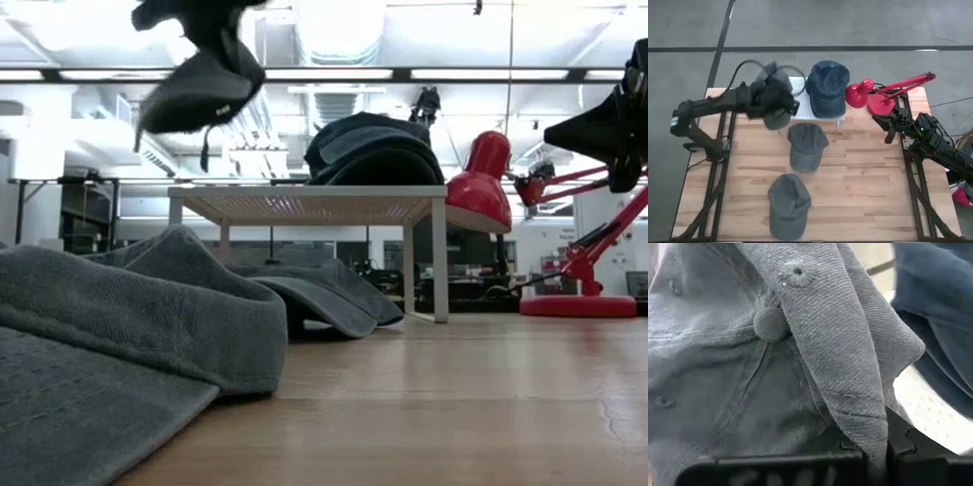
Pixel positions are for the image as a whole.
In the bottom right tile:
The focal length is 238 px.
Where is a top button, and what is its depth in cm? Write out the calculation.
Position in the image: (770, 324)
Opposite edges: (762, 309), (778, 341)
Size in the image = √((778 − 762)² + (341 − 309)²) = 36 px
Actual size ≈ 1.4 cm
Depth = focal length × actual size / size in the image = 238 × 1.4 / 36 = 9.3 cm
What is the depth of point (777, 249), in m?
0.077
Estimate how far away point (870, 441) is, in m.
0.067
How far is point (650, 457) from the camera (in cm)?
11.3
